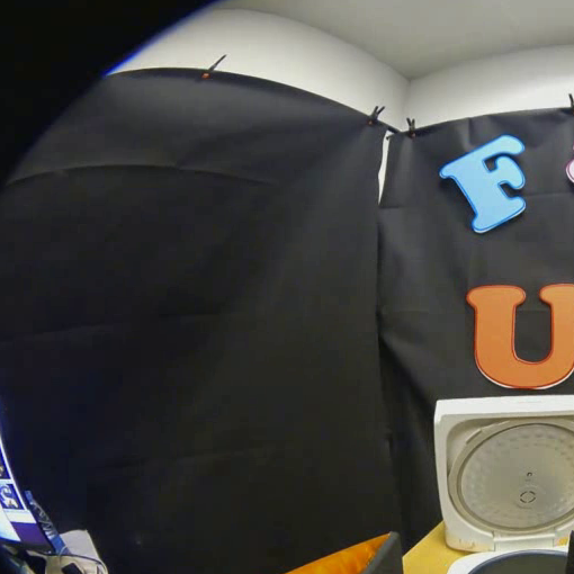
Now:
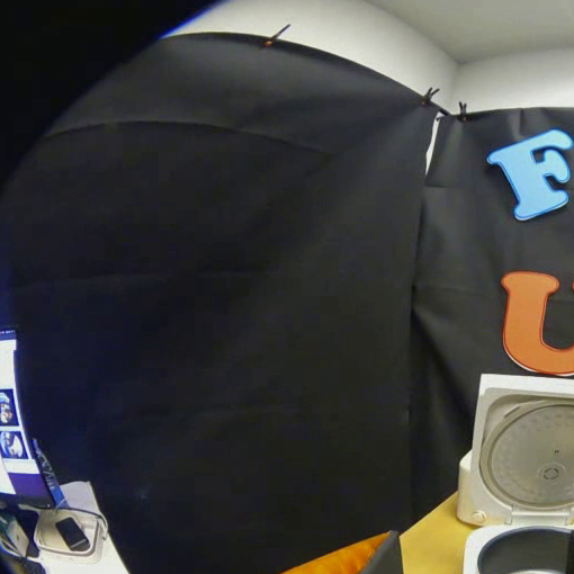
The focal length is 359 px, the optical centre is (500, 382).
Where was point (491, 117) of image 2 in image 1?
[440, 130]
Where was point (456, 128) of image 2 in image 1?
[406, 145]
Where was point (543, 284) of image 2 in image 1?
[509, 296]
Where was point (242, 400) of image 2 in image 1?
[219, 442]
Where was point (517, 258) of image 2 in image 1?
[480, 272]
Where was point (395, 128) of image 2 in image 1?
[344, 152]
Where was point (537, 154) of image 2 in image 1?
[489, 163]
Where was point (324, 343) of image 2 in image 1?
[294, 378]
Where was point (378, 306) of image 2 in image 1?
[345, 335]
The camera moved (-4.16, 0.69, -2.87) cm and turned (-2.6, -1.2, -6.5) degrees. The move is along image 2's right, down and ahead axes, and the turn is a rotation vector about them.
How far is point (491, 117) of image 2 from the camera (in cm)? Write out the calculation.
Match in image 1: (440, 130)
Lens distortion: too large to triangulate
Estimated depth ≈ 85.7 cm
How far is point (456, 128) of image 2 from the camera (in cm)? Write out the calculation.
Match in image 1: (406, 145)
Lens distortion: too large to triangulate
Estimated depth ≈ 88.2 cm
